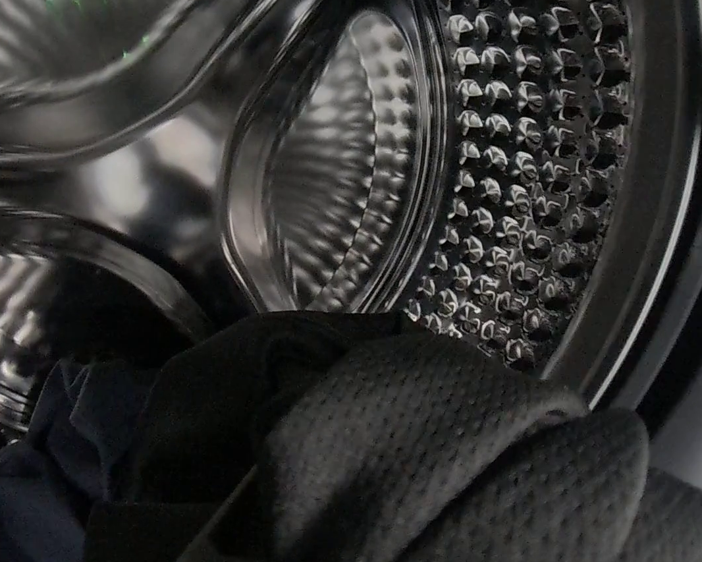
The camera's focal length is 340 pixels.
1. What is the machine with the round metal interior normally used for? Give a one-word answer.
Laundry
2. camera to the steel drum at 93,10 distance pls
(in inches) No need to be exact.
around 5 in
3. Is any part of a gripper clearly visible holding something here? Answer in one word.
No
4. How far apart are the spot at pixel 180,223 and the spot at pixel 63,371 in real space, point to point? (in inches) No need to be exact.
around 5 in
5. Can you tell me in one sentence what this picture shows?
It shows dark clothes or fabric, mostly black with some navy, lying inside the shiny metal drum of a washing machine.
